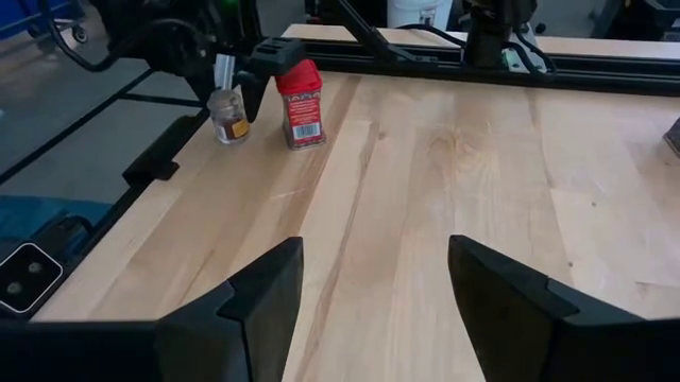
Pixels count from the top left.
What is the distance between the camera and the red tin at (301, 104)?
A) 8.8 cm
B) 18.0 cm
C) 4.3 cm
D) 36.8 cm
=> D)
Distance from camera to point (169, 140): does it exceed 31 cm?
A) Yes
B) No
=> A)
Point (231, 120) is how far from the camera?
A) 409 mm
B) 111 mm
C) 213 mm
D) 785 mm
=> A)
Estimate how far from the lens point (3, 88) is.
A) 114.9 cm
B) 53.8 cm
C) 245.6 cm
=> C)
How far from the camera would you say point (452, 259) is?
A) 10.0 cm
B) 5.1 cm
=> A)
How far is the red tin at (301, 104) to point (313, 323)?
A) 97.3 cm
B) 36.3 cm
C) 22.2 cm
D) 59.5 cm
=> C)
